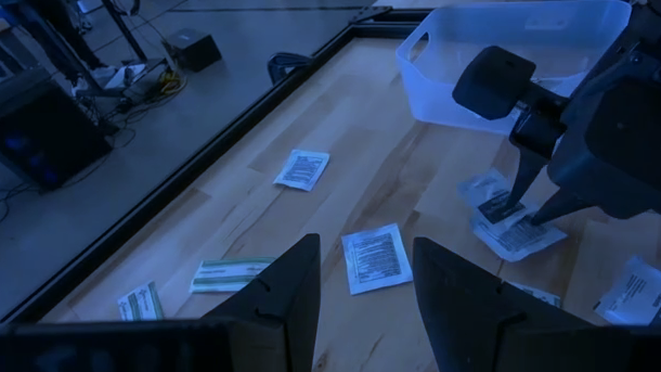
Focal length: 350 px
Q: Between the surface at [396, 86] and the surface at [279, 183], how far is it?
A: Estimated: 21.5 cm.
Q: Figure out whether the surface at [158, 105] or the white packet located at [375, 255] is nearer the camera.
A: It's the white packet located at [375, 255].
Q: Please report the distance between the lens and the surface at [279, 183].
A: It's 39.7 cm away.
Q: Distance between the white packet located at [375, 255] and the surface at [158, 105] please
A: It comes to 285.0 cm.
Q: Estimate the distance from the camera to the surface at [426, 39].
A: Roughly 51.1 cm.
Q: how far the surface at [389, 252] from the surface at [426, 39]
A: They're about 35.8 cm apart.
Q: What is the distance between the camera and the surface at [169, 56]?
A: 312.4 cm or so.
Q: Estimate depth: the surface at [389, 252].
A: It's 29.5 cm away.
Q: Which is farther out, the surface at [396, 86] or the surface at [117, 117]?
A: The surface at [117, 117] is the farther one.
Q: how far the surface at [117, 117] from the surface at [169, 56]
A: I'd say 75.2 cm.
